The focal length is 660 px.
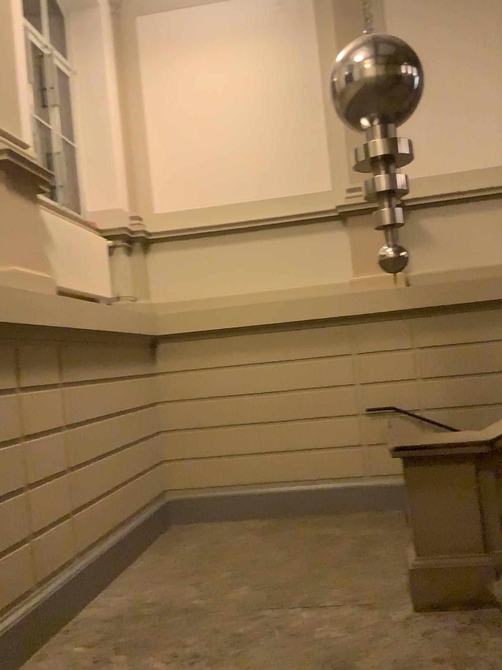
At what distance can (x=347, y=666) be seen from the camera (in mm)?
3269

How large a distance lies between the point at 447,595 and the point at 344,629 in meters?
0.66

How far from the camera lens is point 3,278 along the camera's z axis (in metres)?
4.28

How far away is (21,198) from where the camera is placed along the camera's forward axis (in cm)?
454

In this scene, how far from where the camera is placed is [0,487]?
3.81 m

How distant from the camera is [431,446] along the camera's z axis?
3997mm

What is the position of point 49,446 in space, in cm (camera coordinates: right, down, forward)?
(-136, 75, 449)

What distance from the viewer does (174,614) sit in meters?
4.15

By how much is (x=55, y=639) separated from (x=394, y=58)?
13.2 feet

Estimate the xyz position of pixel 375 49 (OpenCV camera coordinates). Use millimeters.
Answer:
(747, -1714, 3930)

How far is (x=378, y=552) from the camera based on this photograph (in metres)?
4.89

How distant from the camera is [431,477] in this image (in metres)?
3.96

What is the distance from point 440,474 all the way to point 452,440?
22 cm

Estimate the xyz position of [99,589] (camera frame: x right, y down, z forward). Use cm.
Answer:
(-107, 180, 470)

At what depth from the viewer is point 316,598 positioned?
164 inches
